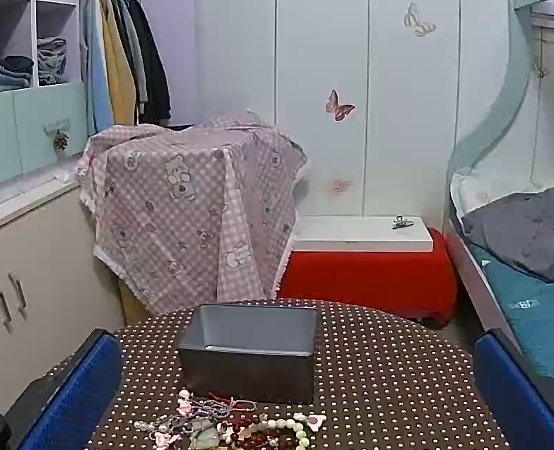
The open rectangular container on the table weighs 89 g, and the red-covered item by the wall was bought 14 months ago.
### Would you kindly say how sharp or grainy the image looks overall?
Somewhat soft and grainy.

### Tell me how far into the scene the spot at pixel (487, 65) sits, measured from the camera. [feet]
5.4 feet

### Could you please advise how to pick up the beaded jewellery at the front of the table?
Please lift it slowly and gently, as the strands lie close together and could snag on each other.

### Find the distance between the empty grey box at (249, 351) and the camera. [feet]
1.4 feet

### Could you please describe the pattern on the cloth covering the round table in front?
It is dark brown with rows of small, light-coloured dots.

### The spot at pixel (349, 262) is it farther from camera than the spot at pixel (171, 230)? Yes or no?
Yes

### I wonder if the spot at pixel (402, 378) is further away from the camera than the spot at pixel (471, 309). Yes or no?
No

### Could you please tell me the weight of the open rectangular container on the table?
It weighs 89 g.

